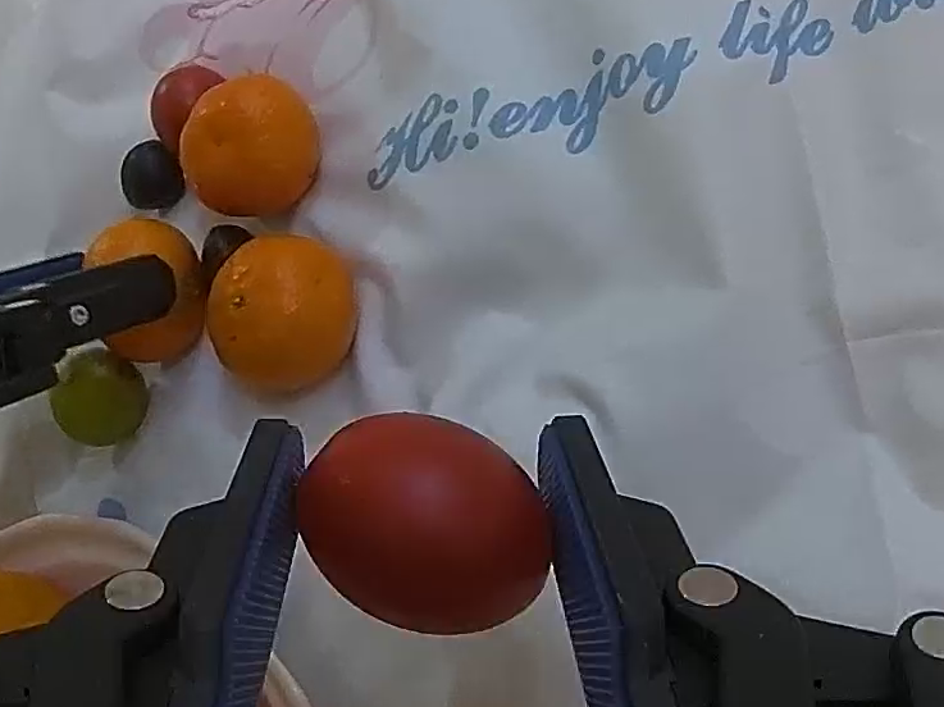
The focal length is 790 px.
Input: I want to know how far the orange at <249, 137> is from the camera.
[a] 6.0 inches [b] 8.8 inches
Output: [b] 8.8 inches
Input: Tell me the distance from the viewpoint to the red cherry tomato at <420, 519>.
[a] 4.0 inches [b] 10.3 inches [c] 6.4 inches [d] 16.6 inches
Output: [a] 4.0 inches
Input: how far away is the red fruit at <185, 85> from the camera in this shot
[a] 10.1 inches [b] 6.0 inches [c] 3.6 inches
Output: [a] 10.1 inches
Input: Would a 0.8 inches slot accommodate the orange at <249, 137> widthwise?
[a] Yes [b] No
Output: [b] No
